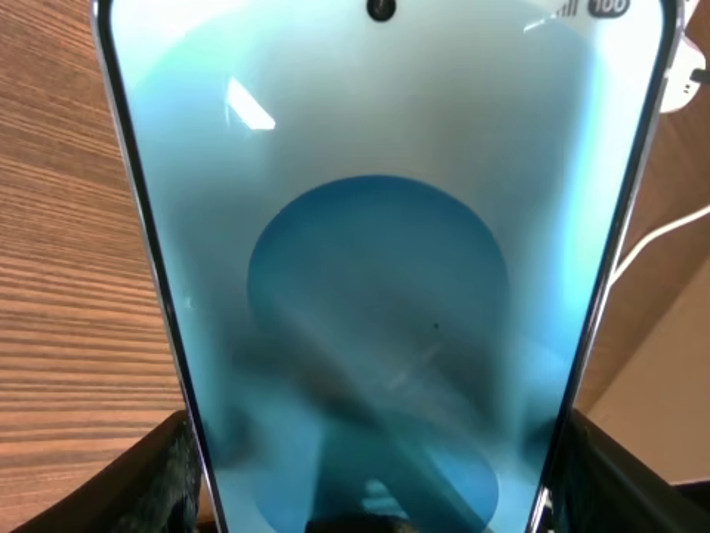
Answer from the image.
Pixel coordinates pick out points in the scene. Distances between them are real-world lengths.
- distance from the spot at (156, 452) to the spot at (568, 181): 7.5 cm.
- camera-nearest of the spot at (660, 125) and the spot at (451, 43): The spot at (451, 43).
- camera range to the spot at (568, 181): 6.7 cm.
